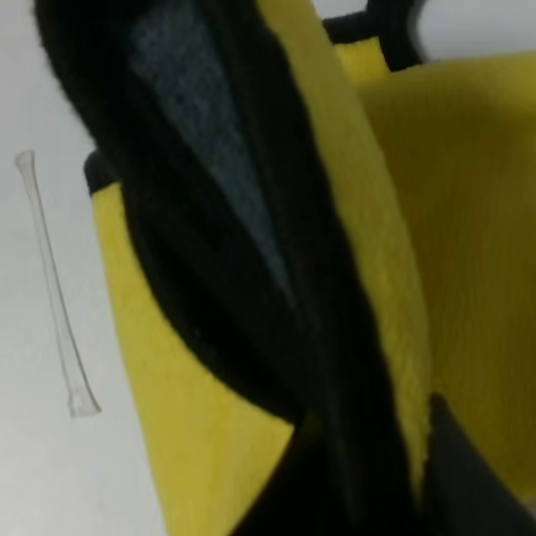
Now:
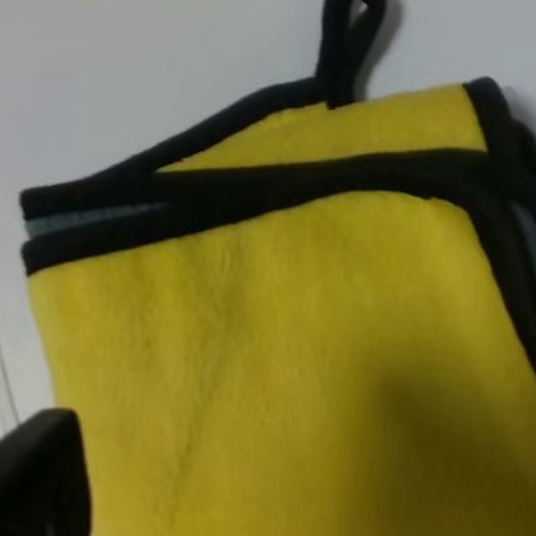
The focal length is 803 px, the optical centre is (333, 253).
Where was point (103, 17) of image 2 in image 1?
out of view
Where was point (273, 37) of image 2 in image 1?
out of view
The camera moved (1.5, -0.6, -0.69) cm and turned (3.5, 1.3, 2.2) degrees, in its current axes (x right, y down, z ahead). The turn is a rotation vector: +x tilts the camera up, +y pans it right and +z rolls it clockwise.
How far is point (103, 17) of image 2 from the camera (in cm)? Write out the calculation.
Same point in image 1: out of view, so can't triangulate
Estimated depth ~ 30.7 cm
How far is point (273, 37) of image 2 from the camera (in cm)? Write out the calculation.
Same point in image 1: out of view, so can't triangulate
Estimated depth ~ 29.8 cm
